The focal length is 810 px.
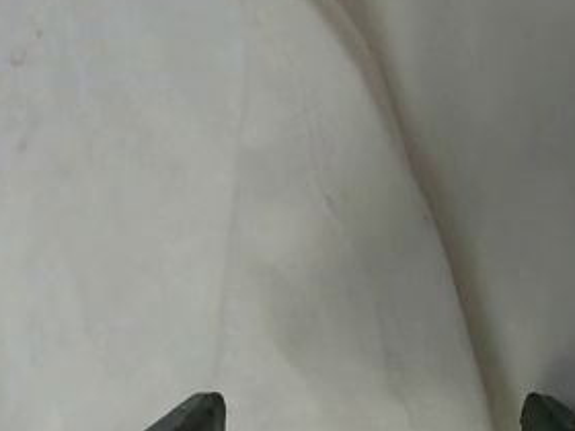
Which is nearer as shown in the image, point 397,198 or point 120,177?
point 397,198

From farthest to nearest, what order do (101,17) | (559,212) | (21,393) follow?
(21,393) > (101,17) > (559,212)

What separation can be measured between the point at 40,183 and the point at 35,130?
0.016m

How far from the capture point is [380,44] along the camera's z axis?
15.6 cm

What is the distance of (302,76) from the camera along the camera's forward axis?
0.170 m

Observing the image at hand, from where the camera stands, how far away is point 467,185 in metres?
0.151

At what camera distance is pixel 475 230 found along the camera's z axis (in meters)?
0.152

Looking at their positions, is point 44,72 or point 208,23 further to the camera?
point 44,72

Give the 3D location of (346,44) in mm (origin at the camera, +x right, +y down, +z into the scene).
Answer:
(12, -33, 161)

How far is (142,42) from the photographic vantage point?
7.81 inches

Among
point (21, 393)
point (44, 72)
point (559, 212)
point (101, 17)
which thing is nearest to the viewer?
point (559, 212)

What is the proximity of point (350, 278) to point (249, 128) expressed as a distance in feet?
0.131

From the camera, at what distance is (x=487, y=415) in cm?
15.7

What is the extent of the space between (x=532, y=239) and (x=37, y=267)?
0.535 feet

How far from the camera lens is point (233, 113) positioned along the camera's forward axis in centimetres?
18.5

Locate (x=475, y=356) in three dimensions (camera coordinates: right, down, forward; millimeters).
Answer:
(38, 29, 159)

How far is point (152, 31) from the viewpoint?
0.195 metres

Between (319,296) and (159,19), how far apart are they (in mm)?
73

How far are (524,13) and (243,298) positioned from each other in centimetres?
9.7

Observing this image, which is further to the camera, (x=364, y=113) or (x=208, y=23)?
(x=208, y=23)

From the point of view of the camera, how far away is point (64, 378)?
10.31 inches

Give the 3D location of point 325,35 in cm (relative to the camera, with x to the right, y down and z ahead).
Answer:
(0.8, -3.5, 16.4)

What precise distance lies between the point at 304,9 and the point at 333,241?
0.048m
